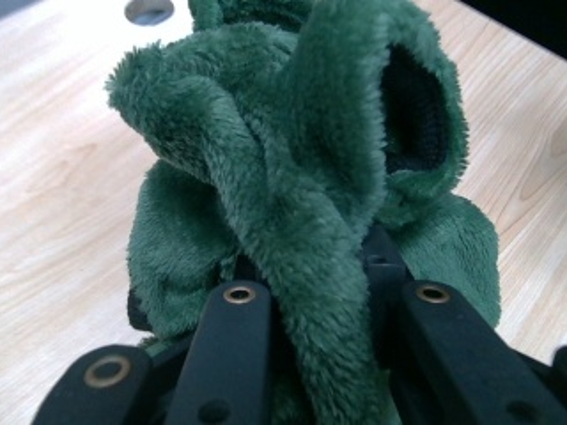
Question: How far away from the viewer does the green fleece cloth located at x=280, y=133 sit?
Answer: 0.08 m

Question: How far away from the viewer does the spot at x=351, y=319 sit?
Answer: 0.07 m

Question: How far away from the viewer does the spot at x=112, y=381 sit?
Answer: 0.06 m

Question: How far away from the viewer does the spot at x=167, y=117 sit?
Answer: 0.08 m

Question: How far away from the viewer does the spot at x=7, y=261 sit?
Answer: 0.26 m

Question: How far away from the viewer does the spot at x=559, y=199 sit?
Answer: 0.31 m

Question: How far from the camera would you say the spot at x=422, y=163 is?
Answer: 0.10 m

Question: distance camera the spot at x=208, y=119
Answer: 0.08 m

